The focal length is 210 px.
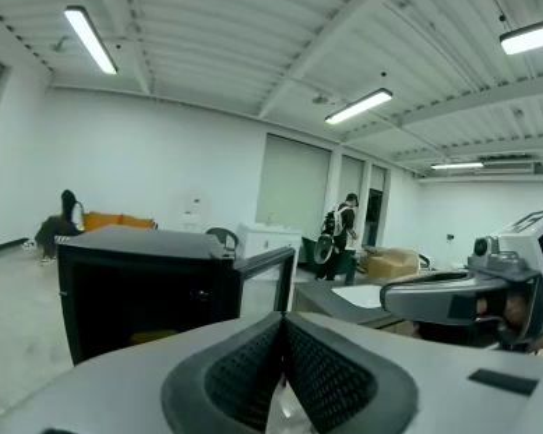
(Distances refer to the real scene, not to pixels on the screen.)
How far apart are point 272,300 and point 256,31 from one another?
2491 mm

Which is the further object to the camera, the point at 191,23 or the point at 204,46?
the point at 204,46

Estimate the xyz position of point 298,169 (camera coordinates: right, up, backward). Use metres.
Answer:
(0.535, 0.964, -4.173)

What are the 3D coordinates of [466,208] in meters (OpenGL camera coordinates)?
(4.736, 0.171, -3.970)

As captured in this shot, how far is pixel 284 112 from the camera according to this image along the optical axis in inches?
140.97

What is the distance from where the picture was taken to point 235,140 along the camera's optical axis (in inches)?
143.27

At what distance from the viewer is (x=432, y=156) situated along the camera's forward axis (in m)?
3.78

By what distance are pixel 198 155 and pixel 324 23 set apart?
2.69 meters

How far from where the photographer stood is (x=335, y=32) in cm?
147.5

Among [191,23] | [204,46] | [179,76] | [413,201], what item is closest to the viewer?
[191,23]

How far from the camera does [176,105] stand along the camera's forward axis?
3222 mm

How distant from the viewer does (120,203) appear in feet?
9.81

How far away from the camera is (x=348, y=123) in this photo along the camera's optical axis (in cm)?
363.2

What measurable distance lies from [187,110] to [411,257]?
15.622ft

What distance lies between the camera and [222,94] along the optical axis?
127.26 inches

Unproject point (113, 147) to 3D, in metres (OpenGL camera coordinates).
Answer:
(-2.557, 1.106, -2.877)

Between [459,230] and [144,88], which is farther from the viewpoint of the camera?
[459,230]

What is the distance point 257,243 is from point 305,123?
2466 millimetres

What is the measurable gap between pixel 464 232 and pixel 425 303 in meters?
5.96

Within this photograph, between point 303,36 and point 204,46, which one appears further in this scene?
point 204,46

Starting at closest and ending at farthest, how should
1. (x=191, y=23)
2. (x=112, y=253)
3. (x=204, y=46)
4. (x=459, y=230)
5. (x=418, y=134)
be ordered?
1. (x=112, y=253)
2. (x=191, y=23)
3. (x=204, y=46)
4. (x=418, y=134)
5. (x=459, y=230)

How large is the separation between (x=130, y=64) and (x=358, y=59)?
3.14m

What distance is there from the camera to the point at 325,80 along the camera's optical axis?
2.45 meters
